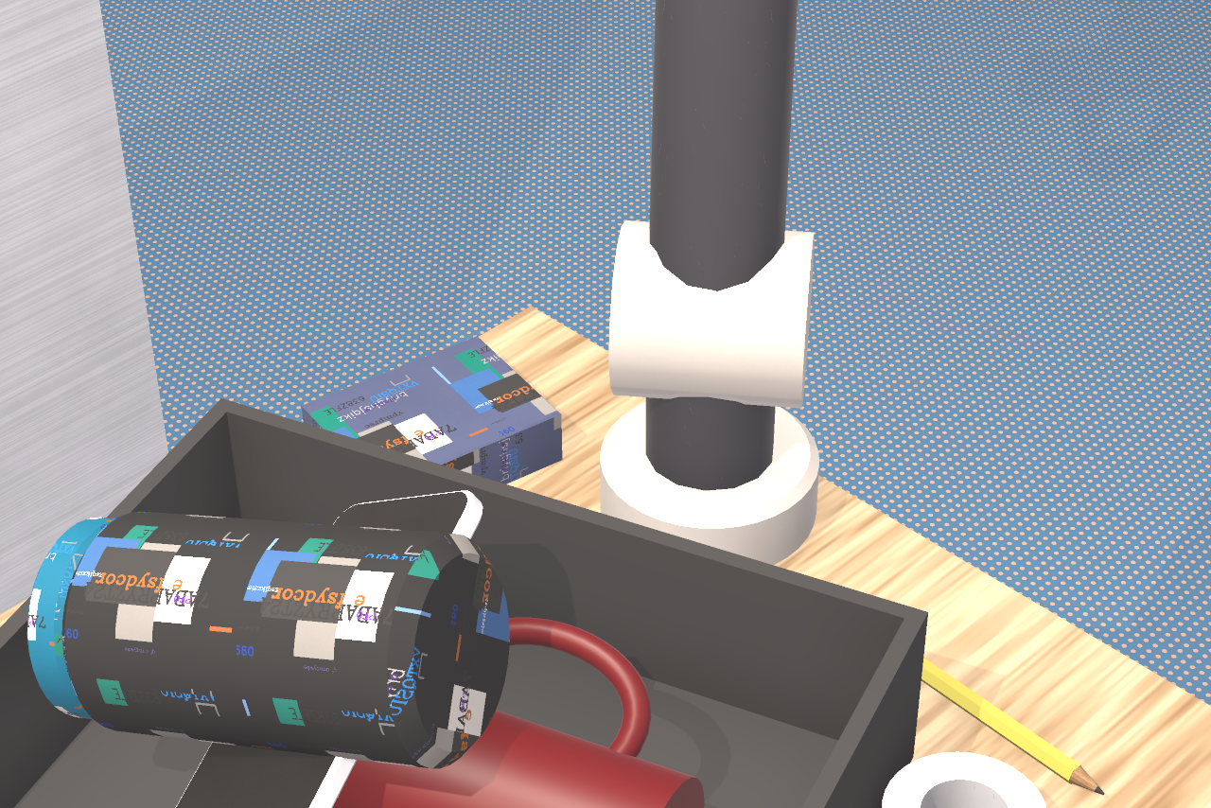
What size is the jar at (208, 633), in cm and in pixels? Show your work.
Real size ≈ 16.5 cm
Opposite edges: (28, 621), (508, 655)
Size in pixels = √((508 − 28)² + (655 − 621)²) = 481 px
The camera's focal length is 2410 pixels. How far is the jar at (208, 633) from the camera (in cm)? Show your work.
Distance from the camera = focal length × real size / size in pixels = 2410 × 16.5 / 481 = 82.7 cm
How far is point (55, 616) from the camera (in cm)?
82.0
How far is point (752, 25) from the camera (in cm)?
88.2
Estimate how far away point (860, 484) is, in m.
2.037
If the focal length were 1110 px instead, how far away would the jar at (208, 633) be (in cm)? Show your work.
Distance from the camera = focal length × real size / size in pixels = 1110 × 16.5 / 481 = 38.1 cm
